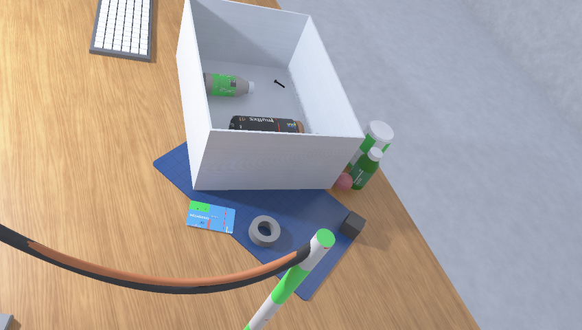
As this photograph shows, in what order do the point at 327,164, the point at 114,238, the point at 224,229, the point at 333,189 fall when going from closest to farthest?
the point at 114,238
the point at 224,229
the point at 327,164
the point at 333,189

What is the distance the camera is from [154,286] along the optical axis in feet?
1.329

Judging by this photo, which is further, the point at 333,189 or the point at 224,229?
the point at 333,189

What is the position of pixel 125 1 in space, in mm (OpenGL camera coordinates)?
(-425, 422, -1073)

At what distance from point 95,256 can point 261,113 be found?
487mm

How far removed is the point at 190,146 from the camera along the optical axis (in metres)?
0.830

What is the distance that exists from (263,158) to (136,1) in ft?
2.052

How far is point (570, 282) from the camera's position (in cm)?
189.3

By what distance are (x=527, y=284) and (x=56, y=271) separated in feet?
6.008

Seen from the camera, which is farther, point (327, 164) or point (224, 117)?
point (224, 117)

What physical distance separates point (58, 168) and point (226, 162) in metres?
0.294

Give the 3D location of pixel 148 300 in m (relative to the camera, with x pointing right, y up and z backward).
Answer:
(-0.221, -0.211, -0.647)

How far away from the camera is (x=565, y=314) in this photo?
1.759 meters

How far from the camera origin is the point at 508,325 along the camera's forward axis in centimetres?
162.1

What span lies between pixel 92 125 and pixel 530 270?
186.6cm

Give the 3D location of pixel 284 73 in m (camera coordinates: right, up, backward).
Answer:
(-0.018, 0.247, -1.123)

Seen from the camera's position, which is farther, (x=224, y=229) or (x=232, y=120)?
(x=232, y=120)

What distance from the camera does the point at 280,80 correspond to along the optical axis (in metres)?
1.096

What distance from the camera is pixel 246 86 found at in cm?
97.8

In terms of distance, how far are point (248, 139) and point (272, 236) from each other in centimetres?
18.8

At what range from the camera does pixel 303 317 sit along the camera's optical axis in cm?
71.5

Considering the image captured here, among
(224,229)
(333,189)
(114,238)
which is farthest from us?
(333,189)

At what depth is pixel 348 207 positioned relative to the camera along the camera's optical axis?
2.977 ft
